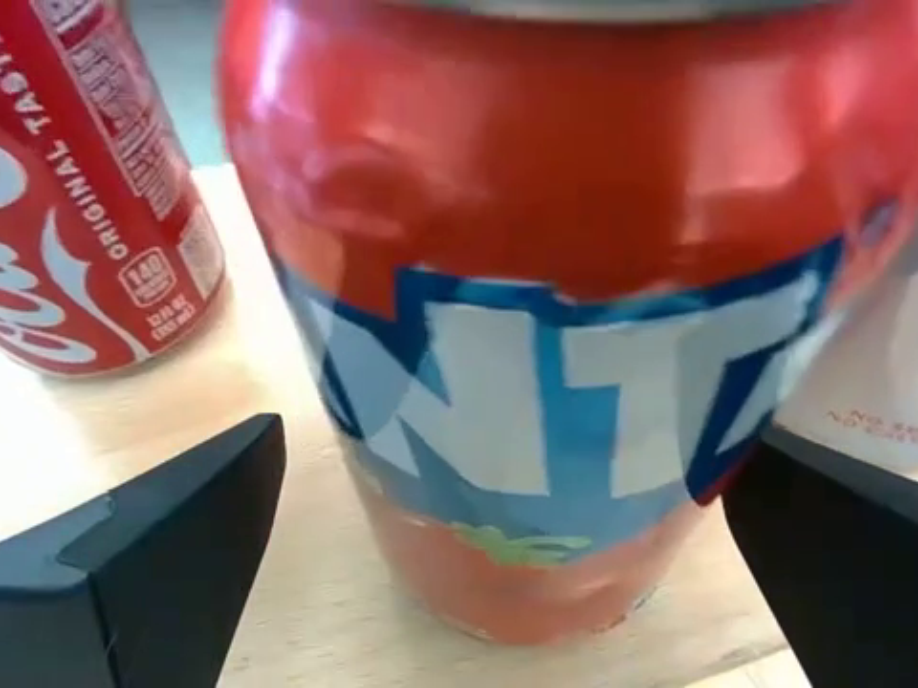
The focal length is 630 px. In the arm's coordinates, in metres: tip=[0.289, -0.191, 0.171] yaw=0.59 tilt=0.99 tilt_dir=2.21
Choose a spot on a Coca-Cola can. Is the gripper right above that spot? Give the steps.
Coca-Cola can: pixel (16, 163)
Where the gripper would land: (516, 523)
Offset right in the image ≈ -0.089 m
Offset up in the image ≈ 0.044 m
Image right, in the arm's axes = (cos(yaw), sin(yaw)) = (cos(0.59), sin(0.59)) = (0.831, 0.556)
Image up, in the arm's axes = (-sin(yaw), cos(yaw)) = (-0.556, 0.831)
Move = offset right * image right + offset up * image up = -0.089 * (0.831, 0.556) + 0.044 * (-0.556, 0.831) = (-0.098, -0.013) m
New position = tip + move = (0.289, -0.191) + (-0.098, -0.013) = (0.191, -0.204) m
Distance to move = sqrt((-0.098)^2 + (-0.013)^2) = 0.099 m
Lined up (within 0.02 m)? 0.099 >= 0.02, so no
